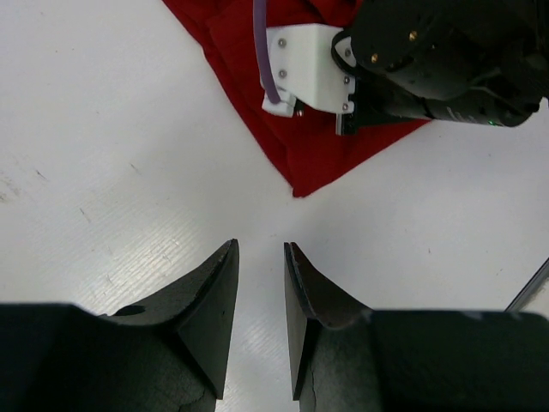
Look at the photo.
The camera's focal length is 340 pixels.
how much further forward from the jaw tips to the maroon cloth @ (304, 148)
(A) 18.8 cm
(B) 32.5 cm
(A)
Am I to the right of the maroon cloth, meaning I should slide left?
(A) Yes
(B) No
(B)
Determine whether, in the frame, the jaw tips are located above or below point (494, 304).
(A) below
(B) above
(B)
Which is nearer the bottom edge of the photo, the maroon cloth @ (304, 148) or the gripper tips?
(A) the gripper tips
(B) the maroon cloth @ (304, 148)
(A)
